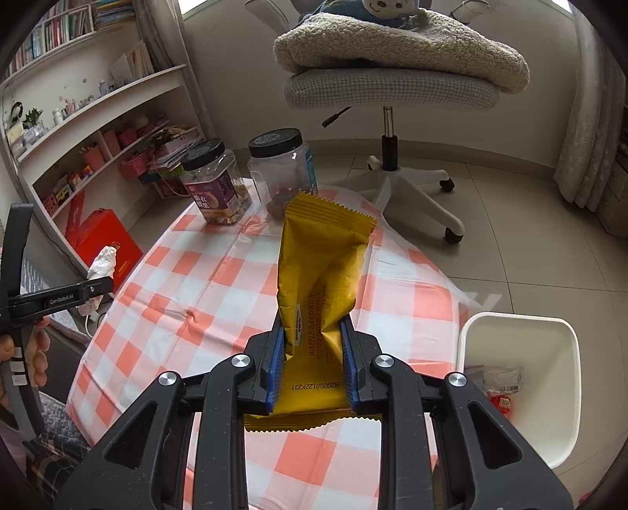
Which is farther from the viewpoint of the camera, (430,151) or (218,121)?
(218,121)

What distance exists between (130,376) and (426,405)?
42.8 centimetres

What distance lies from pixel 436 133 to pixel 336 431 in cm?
125.6

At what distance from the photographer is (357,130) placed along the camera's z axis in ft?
3.65

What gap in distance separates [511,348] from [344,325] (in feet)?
1.21

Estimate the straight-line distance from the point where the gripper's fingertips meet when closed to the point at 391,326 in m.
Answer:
0.19

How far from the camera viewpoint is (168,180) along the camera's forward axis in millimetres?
1191

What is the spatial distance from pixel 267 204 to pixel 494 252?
0.70 m

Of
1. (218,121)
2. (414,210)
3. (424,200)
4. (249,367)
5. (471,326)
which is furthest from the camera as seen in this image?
(218,121)

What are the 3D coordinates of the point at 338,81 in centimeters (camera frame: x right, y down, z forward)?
(4.3, -30.7, 34.1)

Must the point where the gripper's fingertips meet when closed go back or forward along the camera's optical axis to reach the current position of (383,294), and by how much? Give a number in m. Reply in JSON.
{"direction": "forward", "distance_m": 0.184}

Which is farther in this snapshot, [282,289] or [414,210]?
[414,210]

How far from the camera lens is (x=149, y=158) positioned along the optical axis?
1.07m

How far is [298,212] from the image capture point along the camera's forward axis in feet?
0.34

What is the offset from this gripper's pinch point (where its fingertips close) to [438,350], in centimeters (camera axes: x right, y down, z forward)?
(14.8, 7.7, 11.8)

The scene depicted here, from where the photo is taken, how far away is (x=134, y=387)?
0.26 metres

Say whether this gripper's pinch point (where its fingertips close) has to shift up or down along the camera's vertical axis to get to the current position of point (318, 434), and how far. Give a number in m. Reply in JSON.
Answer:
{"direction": "down", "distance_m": 0.154}

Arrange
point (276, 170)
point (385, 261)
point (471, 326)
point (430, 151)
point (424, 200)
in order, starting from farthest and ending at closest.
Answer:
point (430, 151) → point (424, 200) → point (276, 170) → point (385, 261) → point (471, 326)

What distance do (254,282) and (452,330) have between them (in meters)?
0.30

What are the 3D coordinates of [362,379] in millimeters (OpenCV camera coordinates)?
(16, 42, 74)

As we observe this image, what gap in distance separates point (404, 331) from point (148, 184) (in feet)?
5.47

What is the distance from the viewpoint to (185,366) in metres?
0.28

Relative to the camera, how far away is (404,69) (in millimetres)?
321

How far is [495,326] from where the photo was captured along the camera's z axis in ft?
0.84

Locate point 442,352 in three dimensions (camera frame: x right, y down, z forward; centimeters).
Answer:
(15.4, 11.5, 24.5)

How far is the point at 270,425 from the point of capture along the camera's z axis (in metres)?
0.09
